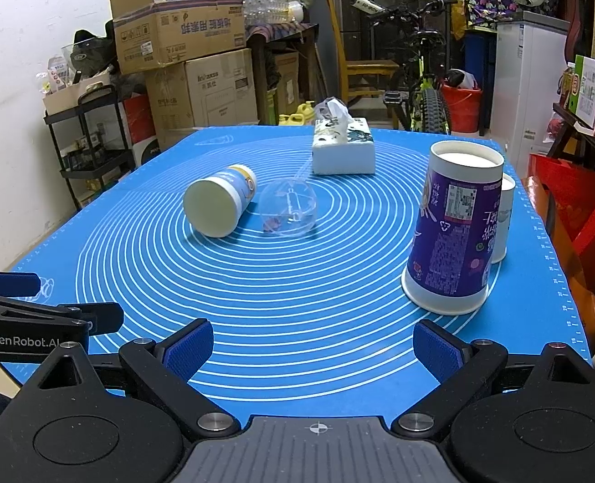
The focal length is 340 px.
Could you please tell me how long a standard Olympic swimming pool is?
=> A standard Olympic swimming pool is 50 metres long.
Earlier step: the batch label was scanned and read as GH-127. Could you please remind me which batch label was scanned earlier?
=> The batch label scanned earlier was GH-127.
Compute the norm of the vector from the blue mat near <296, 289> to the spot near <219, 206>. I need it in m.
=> The spot near <219, 206> lies at a distance from the blue mat near <296, 289> of about 0.127 metres.
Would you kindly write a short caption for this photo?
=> A robot gripper faces cups and a tissue box on a blue mat in a cluttered room.
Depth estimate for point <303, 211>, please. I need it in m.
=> The estimated depth of point <303, 211> from the camera is 0.410 metres.
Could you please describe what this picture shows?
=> A black gripper with blue pads is open in front of a blue mat with white rings, which holds a tall purple and white container, a white container on its side, a clear plastic container and a tissue box, with cardboard boxes and a bicycle behind.
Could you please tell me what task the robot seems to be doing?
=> The open gripper seems to be getting ready to handle the containers on a blue mat, though the exact task isn't clear.
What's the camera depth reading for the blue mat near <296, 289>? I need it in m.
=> The depth of the blue mat near <296, 289> is 0.301 metres.
